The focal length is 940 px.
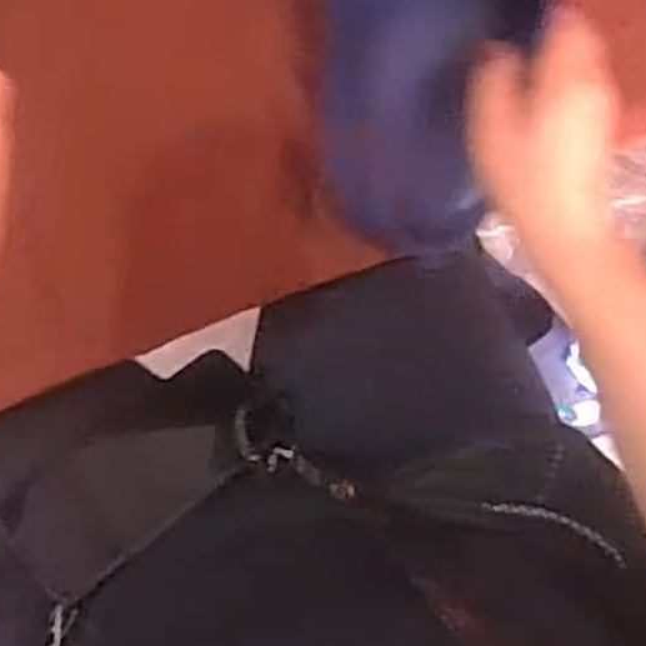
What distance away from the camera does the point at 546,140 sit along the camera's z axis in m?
0.429

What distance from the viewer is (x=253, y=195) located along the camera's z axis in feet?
1.824

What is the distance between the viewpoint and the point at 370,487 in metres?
0.495

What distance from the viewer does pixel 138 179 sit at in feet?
1.817

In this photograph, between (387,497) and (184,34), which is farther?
(184,34)

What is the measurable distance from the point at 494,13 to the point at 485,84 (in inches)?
1.34

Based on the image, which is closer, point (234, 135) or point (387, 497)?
point (387, 497)

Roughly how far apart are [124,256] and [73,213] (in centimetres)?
3.9

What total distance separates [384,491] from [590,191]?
185mm

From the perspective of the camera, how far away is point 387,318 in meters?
0.542

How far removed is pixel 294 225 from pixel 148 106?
0.111 m

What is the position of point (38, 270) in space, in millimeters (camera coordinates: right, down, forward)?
(-164, -32, 555)

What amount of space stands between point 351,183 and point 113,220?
16.5 centimetres

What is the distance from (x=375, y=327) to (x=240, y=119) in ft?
0.485

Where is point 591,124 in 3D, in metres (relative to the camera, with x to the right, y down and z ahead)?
(0.126, -0.094, 0.426)

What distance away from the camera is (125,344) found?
0.559 m

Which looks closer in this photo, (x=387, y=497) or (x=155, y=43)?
(x=387, y=497)

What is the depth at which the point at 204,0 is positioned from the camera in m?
0.550

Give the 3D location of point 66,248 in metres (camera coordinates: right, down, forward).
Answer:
(-0.148, -0.045, 0.554)

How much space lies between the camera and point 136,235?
21.88 inches

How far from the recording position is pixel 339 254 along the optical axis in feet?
1.807
